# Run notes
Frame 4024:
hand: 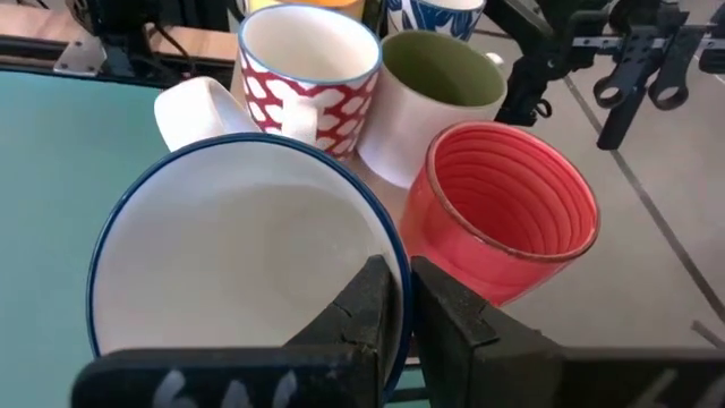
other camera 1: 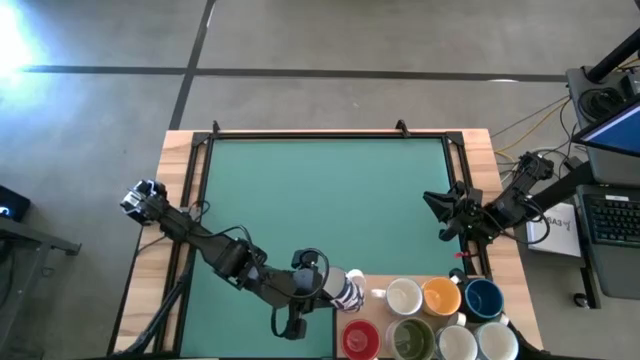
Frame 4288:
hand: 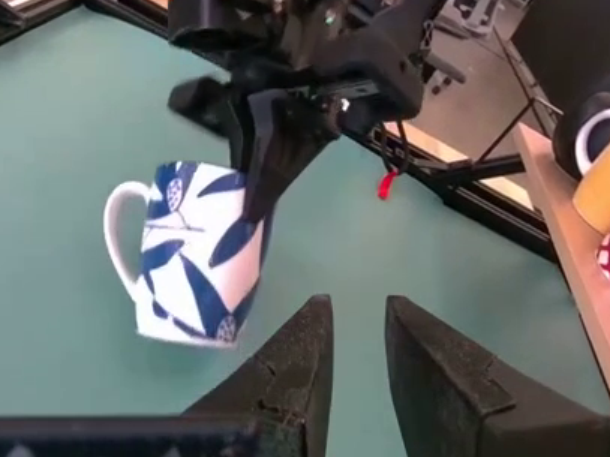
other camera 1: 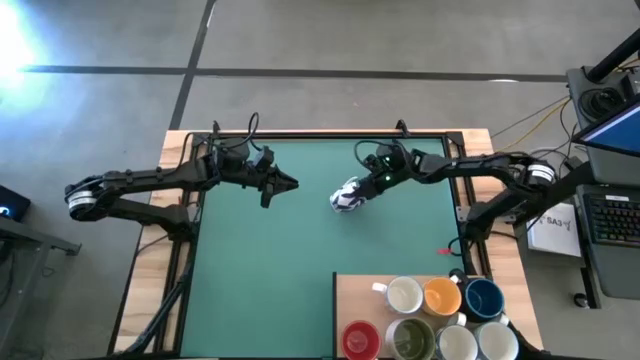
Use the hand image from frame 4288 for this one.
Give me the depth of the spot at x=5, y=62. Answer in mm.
453 mm from the camera.
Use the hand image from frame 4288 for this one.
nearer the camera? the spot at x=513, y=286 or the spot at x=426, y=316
Pretty sure it's the spot at x=426, y=316.
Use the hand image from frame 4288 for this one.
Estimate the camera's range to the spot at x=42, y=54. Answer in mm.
I'd say 485 mm.
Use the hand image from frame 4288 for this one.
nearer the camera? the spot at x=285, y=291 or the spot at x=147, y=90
The spot at x=285, y=291 is closer to the camera.
